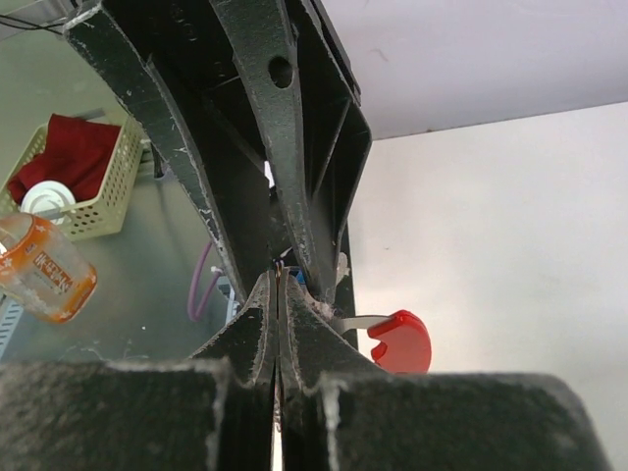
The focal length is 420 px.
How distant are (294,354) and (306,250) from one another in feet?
0.222

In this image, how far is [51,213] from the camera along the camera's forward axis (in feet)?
2.067

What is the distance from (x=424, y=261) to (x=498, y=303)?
0.100m

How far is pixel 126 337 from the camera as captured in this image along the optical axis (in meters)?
0.546

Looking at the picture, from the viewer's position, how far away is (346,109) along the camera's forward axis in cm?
16.8

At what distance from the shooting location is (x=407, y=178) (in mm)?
657

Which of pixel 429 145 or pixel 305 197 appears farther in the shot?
pixel 429 145

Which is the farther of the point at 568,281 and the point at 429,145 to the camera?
the point at 429,145

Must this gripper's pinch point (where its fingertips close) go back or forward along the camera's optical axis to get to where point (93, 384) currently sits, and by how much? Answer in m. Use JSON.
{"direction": "back", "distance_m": 0.118}

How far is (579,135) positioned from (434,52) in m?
0.248

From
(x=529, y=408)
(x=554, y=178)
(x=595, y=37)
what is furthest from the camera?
(x=595, y=37)

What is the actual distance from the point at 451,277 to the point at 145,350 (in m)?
0.398

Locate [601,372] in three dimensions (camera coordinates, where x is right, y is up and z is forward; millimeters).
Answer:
(284, -136, 439)

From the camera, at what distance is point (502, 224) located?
0.573 metres

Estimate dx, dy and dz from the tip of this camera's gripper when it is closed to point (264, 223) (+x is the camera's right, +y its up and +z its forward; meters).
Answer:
(-0.008, 0.022, 0.030)

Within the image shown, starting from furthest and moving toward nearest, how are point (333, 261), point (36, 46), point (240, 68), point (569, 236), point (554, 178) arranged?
point (36, 46) > point (554, 178) > point (569, 236) > point (333, 261) > point (240, 68)

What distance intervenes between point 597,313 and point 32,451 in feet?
1.831

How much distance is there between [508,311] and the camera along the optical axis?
495mm

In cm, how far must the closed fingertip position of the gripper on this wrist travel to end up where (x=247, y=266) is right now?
1.7

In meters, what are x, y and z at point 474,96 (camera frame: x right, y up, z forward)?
(0.270, 0.235, 0.735)

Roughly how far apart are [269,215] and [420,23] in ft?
1.894

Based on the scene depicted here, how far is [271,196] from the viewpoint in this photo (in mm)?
189

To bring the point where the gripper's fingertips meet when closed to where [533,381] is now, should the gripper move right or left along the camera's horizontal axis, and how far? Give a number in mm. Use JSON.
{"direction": "right", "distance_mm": 30}

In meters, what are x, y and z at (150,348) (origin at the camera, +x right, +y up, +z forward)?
(-0.211, -0.146, 0.529)

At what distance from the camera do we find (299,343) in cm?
8.7

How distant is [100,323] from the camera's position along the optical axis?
567mm

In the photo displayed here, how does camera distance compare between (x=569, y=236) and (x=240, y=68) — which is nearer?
(x=240, y=68)
